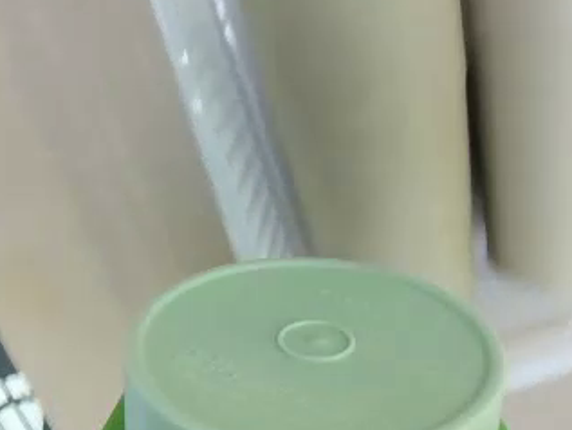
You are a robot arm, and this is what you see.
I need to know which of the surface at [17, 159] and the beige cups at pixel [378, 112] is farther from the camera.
the surface at [17, 159]

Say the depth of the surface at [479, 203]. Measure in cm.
29.8 cm

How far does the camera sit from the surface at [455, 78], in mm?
228 mm

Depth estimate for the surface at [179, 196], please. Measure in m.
0.325 m

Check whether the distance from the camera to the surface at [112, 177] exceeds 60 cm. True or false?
false

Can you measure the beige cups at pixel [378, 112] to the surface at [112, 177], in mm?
159 mm

